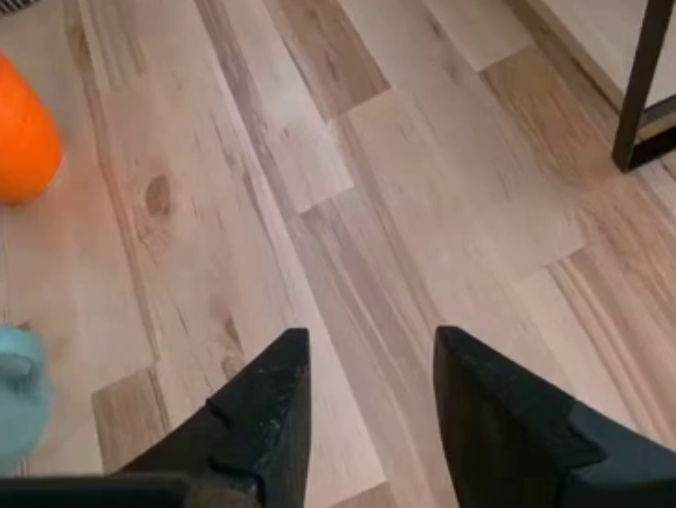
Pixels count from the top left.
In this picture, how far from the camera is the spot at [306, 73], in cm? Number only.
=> 37.1
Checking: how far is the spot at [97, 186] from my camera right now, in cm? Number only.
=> 38.1
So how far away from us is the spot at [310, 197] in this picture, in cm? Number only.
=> 33.2
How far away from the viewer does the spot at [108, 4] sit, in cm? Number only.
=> 45.9
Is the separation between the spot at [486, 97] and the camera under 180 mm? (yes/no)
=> No.
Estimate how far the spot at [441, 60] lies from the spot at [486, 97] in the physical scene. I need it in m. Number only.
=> 0.039
